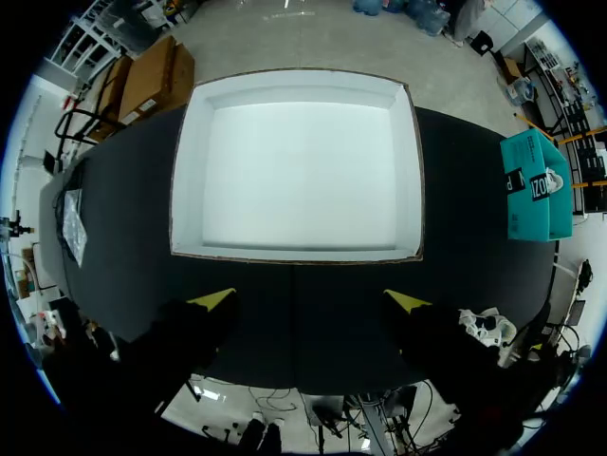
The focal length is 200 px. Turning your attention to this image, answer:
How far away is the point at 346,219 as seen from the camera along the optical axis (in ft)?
1.144

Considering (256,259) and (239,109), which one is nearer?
(256,259)

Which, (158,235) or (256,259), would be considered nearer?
(256,259)

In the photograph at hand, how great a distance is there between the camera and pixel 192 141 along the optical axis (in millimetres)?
283

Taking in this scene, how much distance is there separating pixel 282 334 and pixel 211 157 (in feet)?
1.250

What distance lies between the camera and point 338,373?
0.361m

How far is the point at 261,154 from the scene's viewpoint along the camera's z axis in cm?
34.7

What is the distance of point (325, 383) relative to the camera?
0.362m

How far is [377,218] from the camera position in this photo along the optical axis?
348mm

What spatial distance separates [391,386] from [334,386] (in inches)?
6.27

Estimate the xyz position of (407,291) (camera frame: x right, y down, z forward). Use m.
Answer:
(0.203, 0.136, 0.354)

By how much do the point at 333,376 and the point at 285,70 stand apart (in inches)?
24.20

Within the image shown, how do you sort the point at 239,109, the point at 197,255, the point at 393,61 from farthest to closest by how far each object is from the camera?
1. the point at 393,61
2. the point at 239,109
3. the point at 197,255

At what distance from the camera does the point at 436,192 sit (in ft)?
1.142

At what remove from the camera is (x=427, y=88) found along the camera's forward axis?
106.6cm

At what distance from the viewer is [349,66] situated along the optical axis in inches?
42.60

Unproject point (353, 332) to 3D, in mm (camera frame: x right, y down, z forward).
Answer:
(93, 222, 358)

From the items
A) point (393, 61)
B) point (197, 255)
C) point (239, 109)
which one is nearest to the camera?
point (197, 255)

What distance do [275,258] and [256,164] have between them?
18.6cm

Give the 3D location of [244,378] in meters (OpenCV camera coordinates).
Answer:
(-0.155, 0.380, 0.365)

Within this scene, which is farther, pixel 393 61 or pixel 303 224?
pixel 393 61

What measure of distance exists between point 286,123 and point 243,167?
0.117 m

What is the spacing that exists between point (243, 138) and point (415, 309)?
38.0 cm
